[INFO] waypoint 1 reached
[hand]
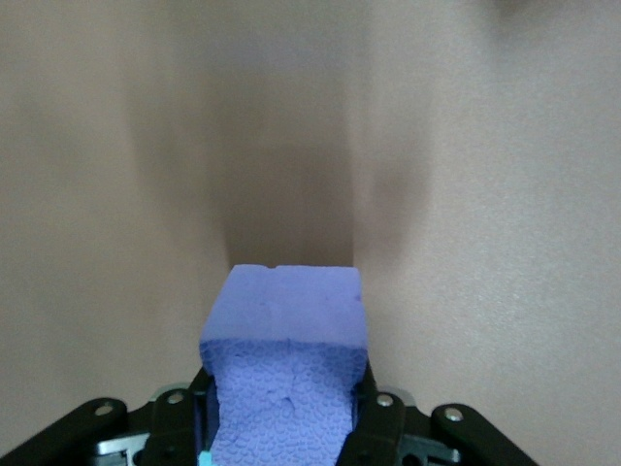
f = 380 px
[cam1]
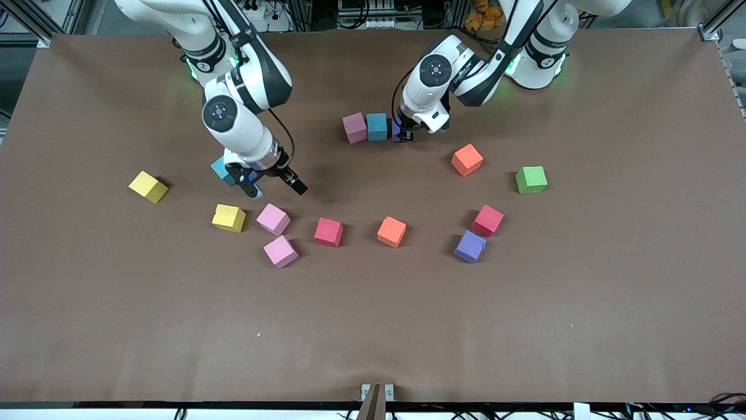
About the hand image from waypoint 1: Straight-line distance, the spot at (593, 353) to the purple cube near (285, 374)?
15.0cm

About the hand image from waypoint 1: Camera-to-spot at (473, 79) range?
15.4cm

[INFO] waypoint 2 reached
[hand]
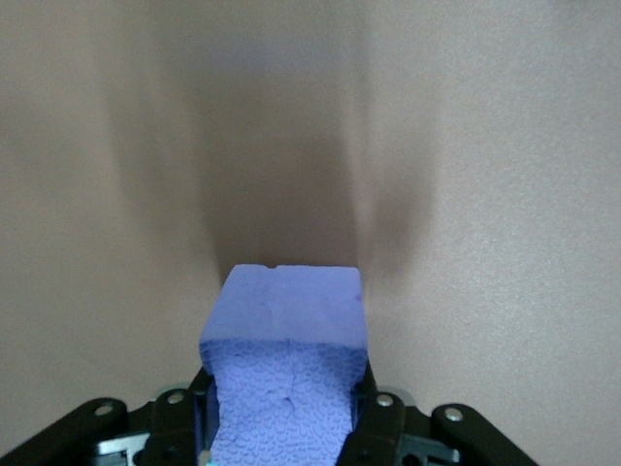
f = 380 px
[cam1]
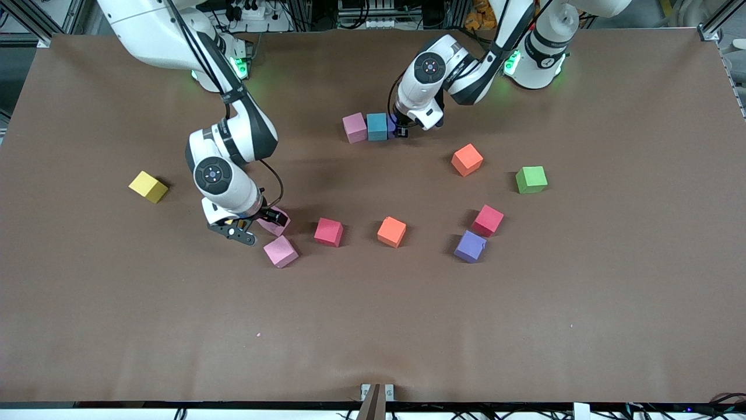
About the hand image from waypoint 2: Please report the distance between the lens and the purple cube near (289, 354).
12.2cm

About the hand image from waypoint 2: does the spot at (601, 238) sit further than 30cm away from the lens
no

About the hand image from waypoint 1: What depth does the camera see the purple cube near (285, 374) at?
12.4cm

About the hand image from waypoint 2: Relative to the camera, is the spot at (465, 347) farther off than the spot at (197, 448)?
yes

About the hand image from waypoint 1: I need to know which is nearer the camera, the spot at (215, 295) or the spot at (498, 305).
the spot at (498, 305)

